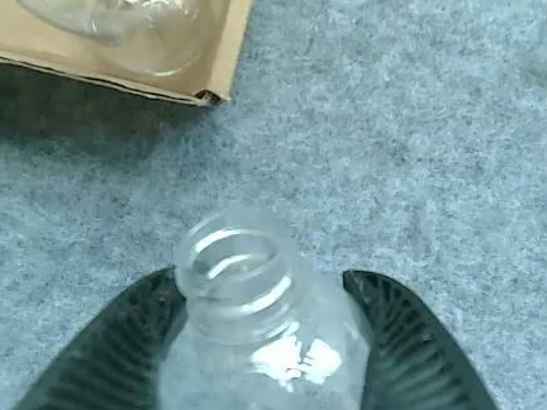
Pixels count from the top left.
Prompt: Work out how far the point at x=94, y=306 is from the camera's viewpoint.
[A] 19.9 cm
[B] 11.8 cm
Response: [A]

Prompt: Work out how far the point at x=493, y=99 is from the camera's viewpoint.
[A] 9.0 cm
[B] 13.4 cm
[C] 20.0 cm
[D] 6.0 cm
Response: [C]

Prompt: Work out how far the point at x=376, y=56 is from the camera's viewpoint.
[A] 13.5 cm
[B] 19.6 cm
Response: [B]

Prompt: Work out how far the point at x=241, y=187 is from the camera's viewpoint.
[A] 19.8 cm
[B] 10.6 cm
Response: [A]

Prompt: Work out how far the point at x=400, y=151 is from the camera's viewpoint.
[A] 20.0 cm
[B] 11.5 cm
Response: [A]

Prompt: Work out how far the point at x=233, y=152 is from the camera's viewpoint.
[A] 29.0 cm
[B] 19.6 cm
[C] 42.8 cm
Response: [B]

